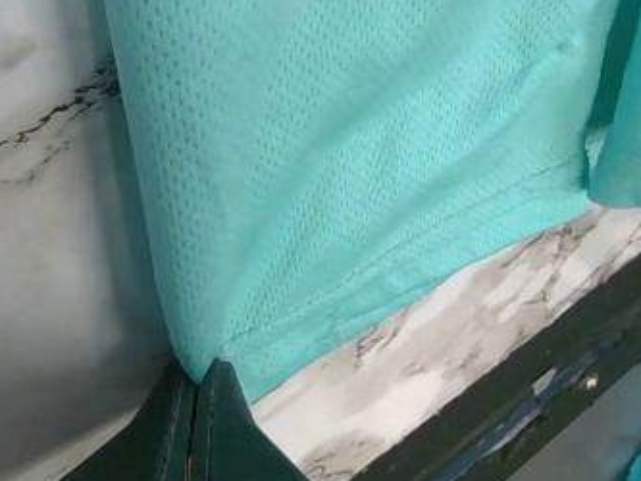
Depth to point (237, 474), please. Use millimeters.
I'd say 86 mm.
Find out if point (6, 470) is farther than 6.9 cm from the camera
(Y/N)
Y
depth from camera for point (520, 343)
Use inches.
Depth: 11.4 in.
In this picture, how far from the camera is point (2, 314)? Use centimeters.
Estimated at 10.9 cm.
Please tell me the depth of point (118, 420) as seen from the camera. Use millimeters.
Somewhere near 143 mm.
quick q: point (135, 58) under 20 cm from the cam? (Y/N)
Y
